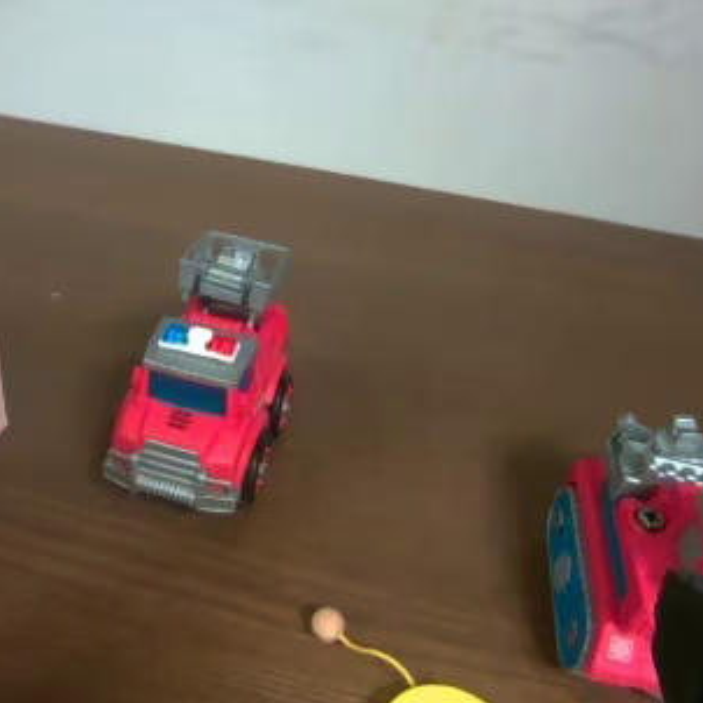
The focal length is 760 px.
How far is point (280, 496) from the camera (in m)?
0.32
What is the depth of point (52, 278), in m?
0.44
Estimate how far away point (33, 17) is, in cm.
59.1
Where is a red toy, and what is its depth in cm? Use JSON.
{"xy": [201, 420], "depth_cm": 29.3}
